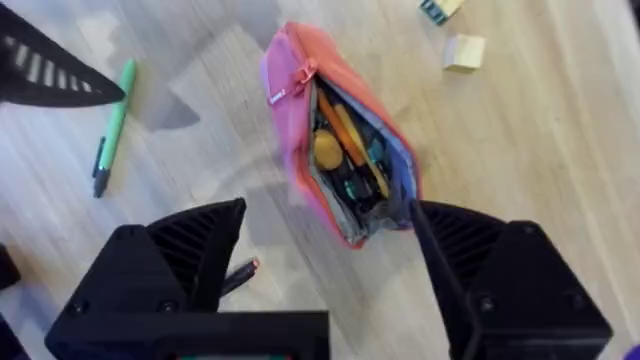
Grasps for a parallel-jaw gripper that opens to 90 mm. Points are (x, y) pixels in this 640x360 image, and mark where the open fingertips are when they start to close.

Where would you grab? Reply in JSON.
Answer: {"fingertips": [[424, 63], [490, 62]]}

